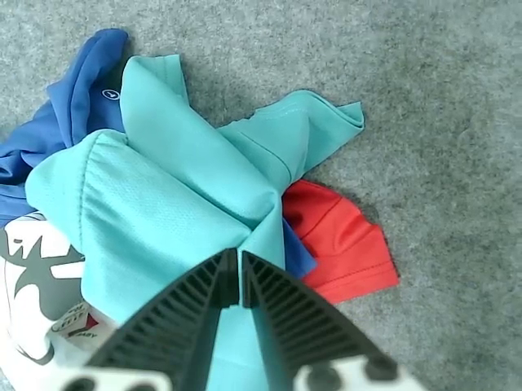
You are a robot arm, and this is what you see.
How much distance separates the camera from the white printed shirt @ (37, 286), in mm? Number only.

182

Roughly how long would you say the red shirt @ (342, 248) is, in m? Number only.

0.082

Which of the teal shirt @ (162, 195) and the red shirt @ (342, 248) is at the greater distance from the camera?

red shirt

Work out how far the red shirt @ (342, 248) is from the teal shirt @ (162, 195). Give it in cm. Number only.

13.4

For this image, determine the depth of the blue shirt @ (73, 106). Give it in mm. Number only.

235

